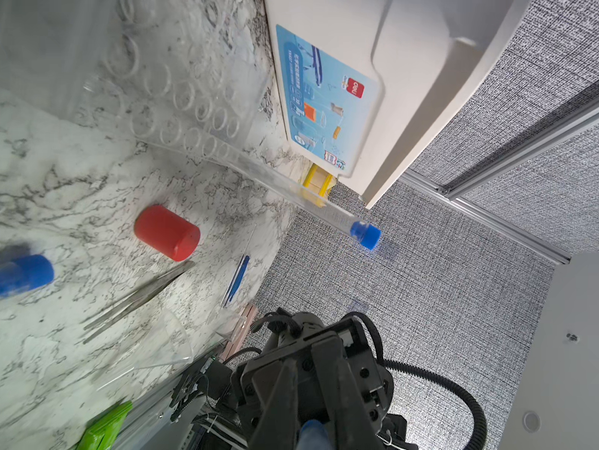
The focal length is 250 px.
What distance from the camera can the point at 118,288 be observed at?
20.8cm

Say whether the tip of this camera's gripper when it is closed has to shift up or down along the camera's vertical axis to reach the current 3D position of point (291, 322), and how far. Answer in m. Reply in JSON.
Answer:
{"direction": "down", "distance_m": 0.029}

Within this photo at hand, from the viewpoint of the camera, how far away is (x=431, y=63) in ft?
0.527

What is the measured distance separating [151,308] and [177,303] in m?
0.051

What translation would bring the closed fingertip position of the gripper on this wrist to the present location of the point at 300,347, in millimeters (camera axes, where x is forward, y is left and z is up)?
(75, 3, -24)

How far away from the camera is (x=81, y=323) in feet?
0.617

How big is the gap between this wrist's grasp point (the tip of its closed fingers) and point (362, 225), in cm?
10.9

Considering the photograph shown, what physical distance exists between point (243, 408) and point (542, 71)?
69.1cm

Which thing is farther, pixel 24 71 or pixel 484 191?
pixel 484 191

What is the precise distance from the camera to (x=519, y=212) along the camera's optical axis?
0.801 metres

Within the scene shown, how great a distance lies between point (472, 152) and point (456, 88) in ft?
2.265

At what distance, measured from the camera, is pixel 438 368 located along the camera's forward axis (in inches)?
32.24

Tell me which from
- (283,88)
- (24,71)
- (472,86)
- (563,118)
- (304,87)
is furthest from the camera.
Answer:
(563,118)

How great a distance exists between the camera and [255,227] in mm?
476

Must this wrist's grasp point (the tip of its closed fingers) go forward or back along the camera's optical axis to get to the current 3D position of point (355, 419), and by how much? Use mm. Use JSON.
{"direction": "back", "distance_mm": 28}

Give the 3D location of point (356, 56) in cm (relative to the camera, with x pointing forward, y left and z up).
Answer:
(19.2, -4.4, 12.0)

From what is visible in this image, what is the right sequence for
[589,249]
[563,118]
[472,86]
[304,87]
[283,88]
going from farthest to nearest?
1. [589,249]
2. [563,118]
3. [283,88]
4. [304,87]
5. [472,86]

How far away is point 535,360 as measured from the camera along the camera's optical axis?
2.579 ft

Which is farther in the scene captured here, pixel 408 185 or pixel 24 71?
pixel 408 185

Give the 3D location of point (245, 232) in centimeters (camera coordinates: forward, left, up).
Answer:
(43.7, 9.1, -1.3)

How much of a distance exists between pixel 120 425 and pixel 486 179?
94.3 cm

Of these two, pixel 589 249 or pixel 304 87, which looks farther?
pixel 589 249

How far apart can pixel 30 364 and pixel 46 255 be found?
0.077 meters

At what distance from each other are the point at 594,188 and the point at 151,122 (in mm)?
923

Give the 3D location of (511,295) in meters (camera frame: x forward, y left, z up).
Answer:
(0.853, -0.756, -0.233)

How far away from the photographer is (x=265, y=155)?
1.216 ft

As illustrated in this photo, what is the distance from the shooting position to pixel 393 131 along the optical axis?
232mm
